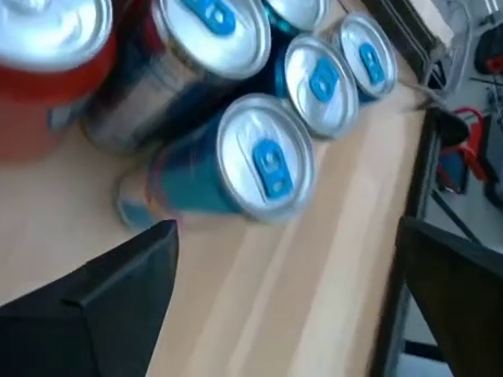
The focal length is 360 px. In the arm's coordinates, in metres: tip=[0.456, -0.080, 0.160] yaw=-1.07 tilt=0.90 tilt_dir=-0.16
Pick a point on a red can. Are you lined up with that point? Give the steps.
Red can: at (11, 50)
Where the gripper would land if lowered vertically: (117, 267)
Error right in the picture: about -0.079 m
Error up in the picture: about 0.056 m
Picture right, in the arm's axes = (cos(yaw), sin(yaw)) = (cos(-1.07), sin(-1.07)) = (0.480, -0.877)
Picture up, in the arm's axes = (-sin(yaw), cos(yaw)) = (0.877, 0.480)
Move = error right * picture right + error up * picture up = -0.079 * (0.480, -0.877) + 0.056 * (0.877, 0.480) = (0.011, 0.096) m
Target = tip + move = (0.456, -0.080) + (0.011, 0.096) = (0.467, 0.016) m
Length of the move = sqrt(0.011^2 + 0.096^2) = 0.097 m
Lined up (within 0.02 m)? 0.097 >= 0.02, so no
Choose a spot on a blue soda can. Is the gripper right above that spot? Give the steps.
Blue soda can: at (357, 37)
Where the gripper would land if lowered vertically: (117, 267)
Error right in the picture: about 0.077 m
Error up in the picture: about 0.126 m
Picture right, in the arm's axes = (cos(yaw), sin(yaw)) = (cos(-1.07), sin(-1.07)) = (0.480, -0.877)
Picture up, in the arm's axes = (-sin(yaw), cos(yaw)) = (0.877, 0.480)
Move = error right * picture right + error up * picture up = 0.077 * (0.480, -0.877) + 0.126 * (0.877, 0.480) = (0.147, -0.007) m
Target = tip + move = (0.456, -0.080) + (0.147, -0.007) = (0.603, -0.087) m
Length of the move = sqrt(0.147^2 + (-0.007)^2) = 0.147 m
Lined up (within 0.02 m)? 0.147 >= 0.02, so no
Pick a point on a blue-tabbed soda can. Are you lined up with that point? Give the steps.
Blue-tabbed soda can: at (306, 77)
Where the gripper would land if lowered vertically: (117, 267)
Error right in the picture: about 0.036 m
Error up in the picture: about 0.085 m
Picture right, in the arm's axes = (cos(yaw), sin(yaw)) = (cos(-1.07), sin(-1.07)) = (0.480, -0.877)
Picture up, in the arm's axes = (-sin(yaw), cos(yaw)) = (0.877, 0.480)
Move = error right * picture right + error up * picture up = 0.036 * (0.480, -0.877) + 0.085 * (0.877, 0.480) = (0.092, 0.009) m
Target = tip + move = (0.456, -0.080) + (0.092, 0.009) = (0.548, -0.071) m
Length of the move = sqrt(0.092^2 + 0.009^2) = 0.092 m
Lined up (within 0.02 m)? 0.092 >= 0.02, so no
